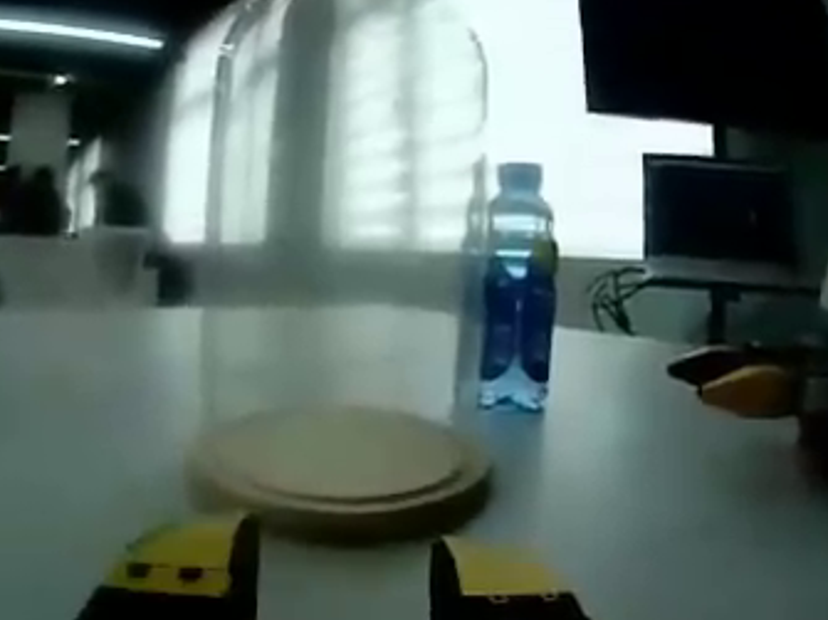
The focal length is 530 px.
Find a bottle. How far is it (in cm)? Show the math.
Position in the image: (520, 270)
Edge pixels: (514, 408), (527, 163)
Size in pixels = √((527 - 514)² + (408 - 163)²) = 245 px
Physical size ≈ 21.5 cm
Distance from the camera = focal length · physical size / size in pixels = 530 · 21.5 / 245 = 46.5 cm
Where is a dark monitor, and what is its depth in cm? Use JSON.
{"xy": [705, 208], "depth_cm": 98.2}
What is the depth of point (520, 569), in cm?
10.3
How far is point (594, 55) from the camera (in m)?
0.974
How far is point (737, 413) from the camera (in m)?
0.231
